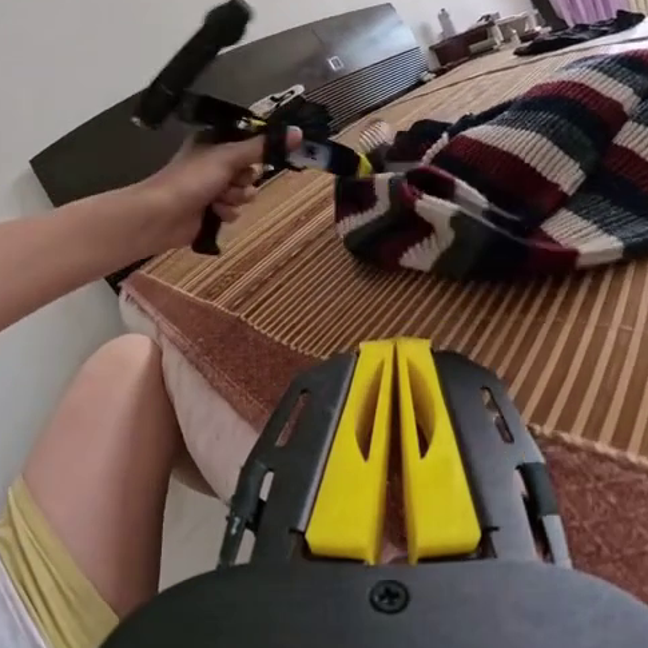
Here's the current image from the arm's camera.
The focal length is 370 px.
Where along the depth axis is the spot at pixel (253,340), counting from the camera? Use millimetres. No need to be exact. 337
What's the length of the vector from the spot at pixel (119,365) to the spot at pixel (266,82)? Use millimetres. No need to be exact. 1730
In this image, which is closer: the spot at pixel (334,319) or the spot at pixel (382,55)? spot at pixel (334,319)
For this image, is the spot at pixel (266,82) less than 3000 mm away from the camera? yes
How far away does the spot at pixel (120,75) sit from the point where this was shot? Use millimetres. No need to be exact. 1337
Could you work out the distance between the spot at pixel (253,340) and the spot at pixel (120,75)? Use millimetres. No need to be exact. 1713
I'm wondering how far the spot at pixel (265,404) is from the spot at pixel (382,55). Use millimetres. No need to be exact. 2495
